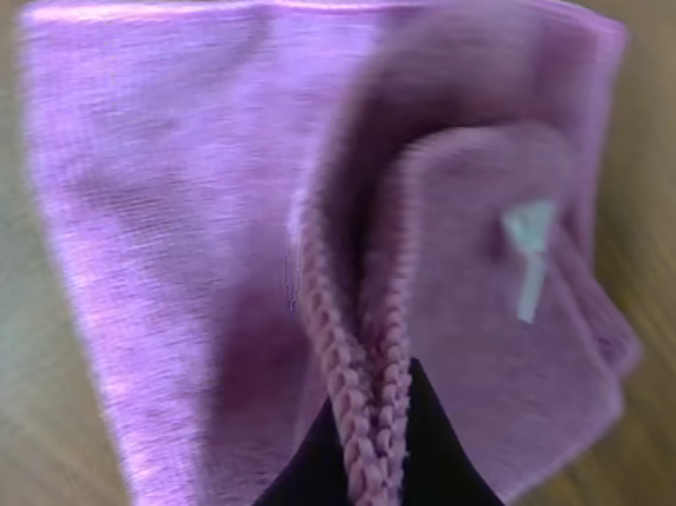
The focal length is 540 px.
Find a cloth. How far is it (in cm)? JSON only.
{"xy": [292, 144], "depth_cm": 14.8}
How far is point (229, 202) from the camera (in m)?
0.143
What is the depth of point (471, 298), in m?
0.173
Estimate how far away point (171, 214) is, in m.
0.139
